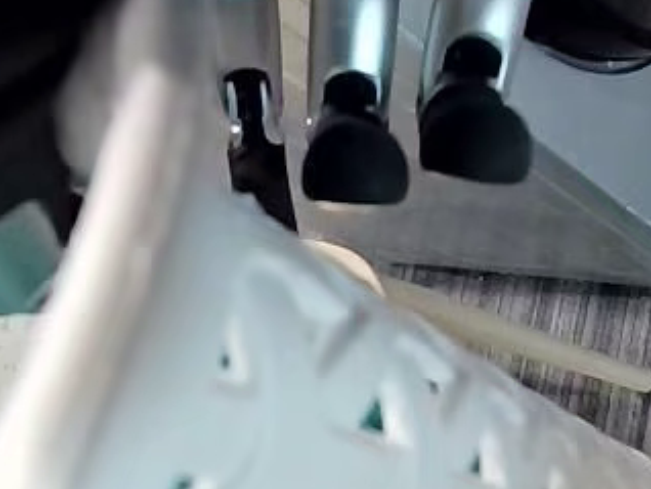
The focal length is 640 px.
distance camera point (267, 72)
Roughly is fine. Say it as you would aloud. Twelve centimetres
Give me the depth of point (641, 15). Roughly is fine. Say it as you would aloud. Thirty-seven centimetres
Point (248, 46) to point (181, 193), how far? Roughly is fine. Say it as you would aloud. Six centimetres
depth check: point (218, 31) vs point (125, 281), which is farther Point (218, 31)
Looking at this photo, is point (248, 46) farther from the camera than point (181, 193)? Yep
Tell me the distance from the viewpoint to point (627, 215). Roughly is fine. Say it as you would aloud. Forty-six centimetres
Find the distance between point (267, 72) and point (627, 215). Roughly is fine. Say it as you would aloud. Forty centimetres
